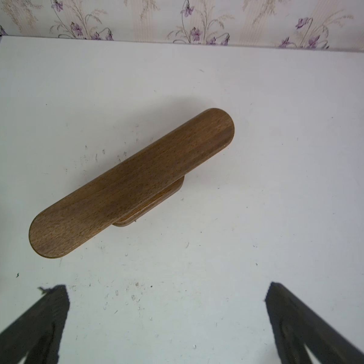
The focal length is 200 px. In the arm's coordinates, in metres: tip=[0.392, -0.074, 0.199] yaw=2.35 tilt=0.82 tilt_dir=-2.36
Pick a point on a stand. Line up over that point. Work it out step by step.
Stand: pixel (130, 182)
Going straight down, the gripper lands at: (169, 272)
Gap right in the picture ~ -0.042 m
Gap up in the picture ~ 0.089 m
Picture right, in the arm's axes = (cos(yaw), sin(yaw)) = (cos(2.35), sin(2.35)) = (-0.703, 0.711)
Picture up, in the arm's axes = (-sin(yaw), cos(yaw)) = (-0.711, -0.703)
Move = gap right * picture right + gap up * picture up = -0.042 * (-0.703, 0.711) + 0.089 * (-0.711, -0.703) = (-0.034, -0.092) m
New position = tip + move = (0.392, -0.074) + (-0.034, -0.092) = (0.358, -0.166) m
Distance to move = sqrt((-0.034)**2 + (-0.092)**2) = 0.098 m
Already lined up (within 0.02 m)? 0.098 >= 0.02, so no
